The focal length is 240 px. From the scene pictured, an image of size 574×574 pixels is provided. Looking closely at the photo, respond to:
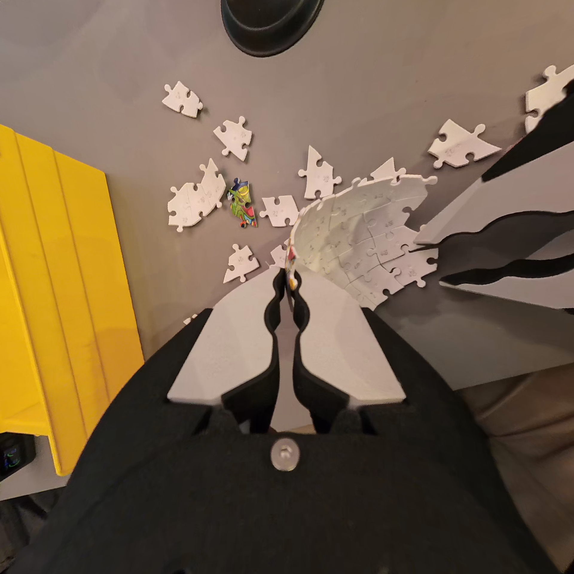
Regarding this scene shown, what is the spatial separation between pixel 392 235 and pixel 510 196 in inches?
3.07

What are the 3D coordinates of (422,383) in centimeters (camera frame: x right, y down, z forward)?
(3.7, 2.7, 6.7)

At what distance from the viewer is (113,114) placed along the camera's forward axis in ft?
0.833

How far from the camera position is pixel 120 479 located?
0.149 feet

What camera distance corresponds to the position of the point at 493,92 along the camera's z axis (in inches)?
6.40

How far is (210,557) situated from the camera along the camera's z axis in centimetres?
3.7

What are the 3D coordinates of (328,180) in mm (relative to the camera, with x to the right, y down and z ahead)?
(34, -88, 198)

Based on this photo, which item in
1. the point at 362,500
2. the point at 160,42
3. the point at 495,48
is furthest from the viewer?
the point at 160,42

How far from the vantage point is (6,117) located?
30.0 centimetres

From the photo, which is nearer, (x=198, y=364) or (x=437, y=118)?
(x=198, y=364)

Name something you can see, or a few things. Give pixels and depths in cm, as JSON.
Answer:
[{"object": "black round dish", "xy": [271, 26], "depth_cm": 18.7}, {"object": "grey table", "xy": [93, 77], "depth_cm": 25.5}, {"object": "curved puzzle shell", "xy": [357, 239], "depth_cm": 18.4}, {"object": "yellow box", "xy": [53, 279], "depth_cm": 20.1}]

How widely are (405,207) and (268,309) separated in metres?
0.149

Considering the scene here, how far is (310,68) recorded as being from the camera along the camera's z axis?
194 millimetres

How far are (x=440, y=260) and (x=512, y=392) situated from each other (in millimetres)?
159

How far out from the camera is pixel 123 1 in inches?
9.22

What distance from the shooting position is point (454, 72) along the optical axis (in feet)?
0.549

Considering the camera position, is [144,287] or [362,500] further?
[144,287]

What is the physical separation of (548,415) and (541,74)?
266 mm
